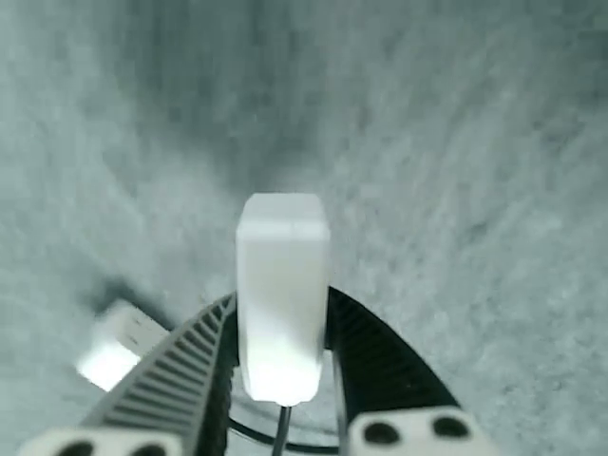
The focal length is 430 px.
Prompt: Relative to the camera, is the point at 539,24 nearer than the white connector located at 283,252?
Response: no

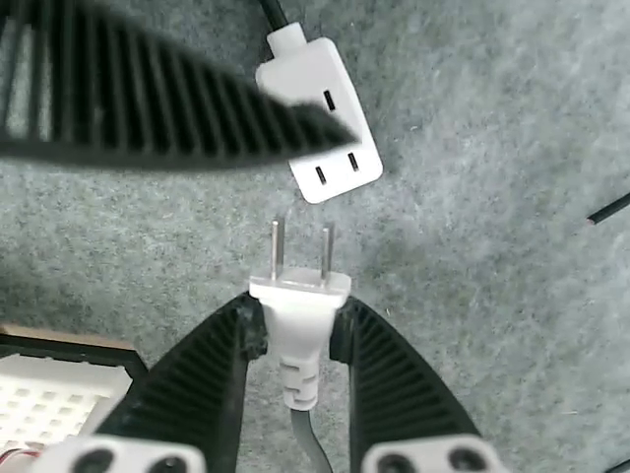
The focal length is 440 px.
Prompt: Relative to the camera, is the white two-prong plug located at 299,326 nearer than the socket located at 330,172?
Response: yes

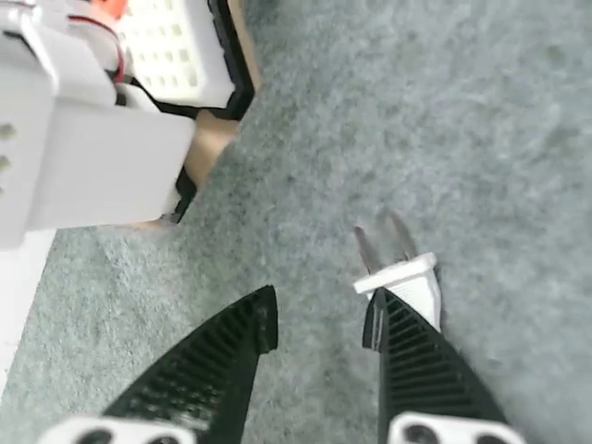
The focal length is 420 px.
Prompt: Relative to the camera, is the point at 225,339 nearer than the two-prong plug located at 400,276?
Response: yes

